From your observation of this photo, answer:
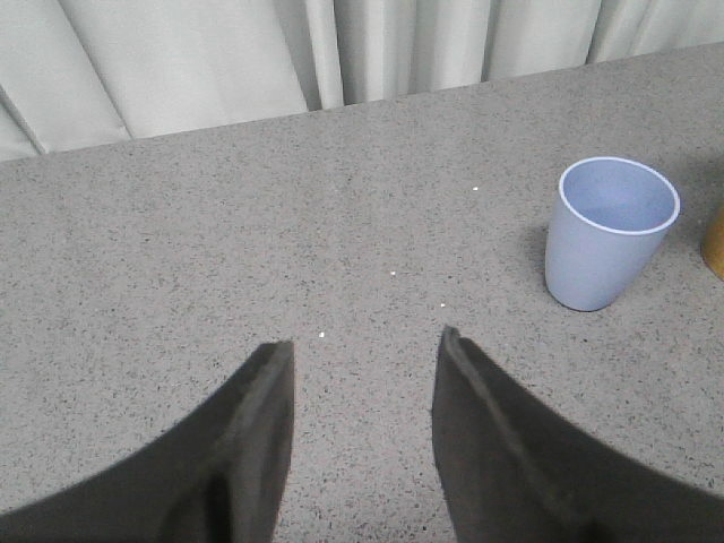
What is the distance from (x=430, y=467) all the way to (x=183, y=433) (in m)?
0.32

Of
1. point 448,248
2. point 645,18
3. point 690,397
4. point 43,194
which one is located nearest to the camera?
point 690,397

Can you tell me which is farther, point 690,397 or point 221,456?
point 690,397

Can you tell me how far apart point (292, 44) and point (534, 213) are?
312 mm

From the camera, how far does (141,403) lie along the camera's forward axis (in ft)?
1.33

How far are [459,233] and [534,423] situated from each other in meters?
0.43

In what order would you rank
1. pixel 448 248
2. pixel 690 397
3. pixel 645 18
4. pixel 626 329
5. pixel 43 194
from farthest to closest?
pixel 645 18 → pixel 43 194 → pixel 448 248 → pixel 626 329 → pixel 690 397

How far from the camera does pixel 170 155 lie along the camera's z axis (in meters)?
0.59

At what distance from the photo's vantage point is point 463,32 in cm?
62.5

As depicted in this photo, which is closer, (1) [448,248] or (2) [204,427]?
(2) [204,427]

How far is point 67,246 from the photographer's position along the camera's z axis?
0.51 m

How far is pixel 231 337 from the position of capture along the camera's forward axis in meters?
0.44

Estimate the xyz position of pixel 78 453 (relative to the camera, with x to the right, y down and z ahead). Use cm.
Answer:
(-19.4, 14.1, 38.2)

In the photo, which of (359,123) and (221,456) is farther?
(359,123)

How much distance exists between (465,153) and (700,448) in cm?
33.7

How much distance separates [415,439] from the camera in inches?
14.99

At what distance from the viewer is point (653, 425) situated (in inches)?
15.05

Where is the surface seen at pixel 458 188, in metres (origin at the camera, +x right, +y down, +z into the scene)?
(0.095, -0.058, 0.549)

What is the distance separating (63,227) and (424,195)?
344 mm

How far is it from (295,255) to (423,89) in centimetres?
31.9

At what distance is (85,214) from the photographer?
538mm

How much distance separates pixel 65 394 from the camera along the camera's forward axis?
1.349 feet

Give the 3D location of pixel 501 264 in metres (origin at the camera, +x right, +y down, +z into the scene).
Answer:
(0.120, 0.015, 0.482)
